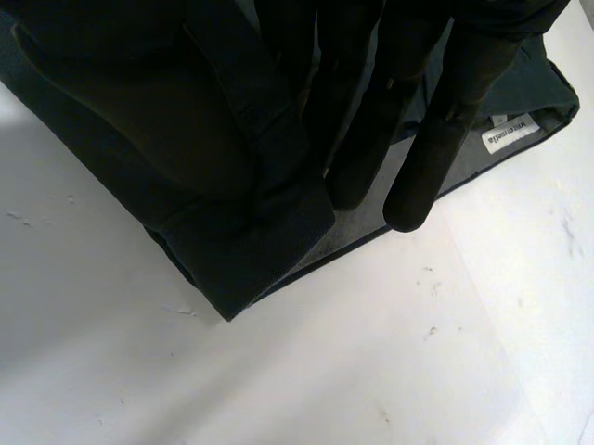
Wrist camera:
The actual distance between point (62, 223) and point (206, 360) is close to 7 cm.
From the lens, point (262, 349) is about 15 cm away.
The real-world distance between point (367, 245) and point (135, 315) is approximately 11 cm.
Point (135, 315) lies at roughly 13 cm from the camera.
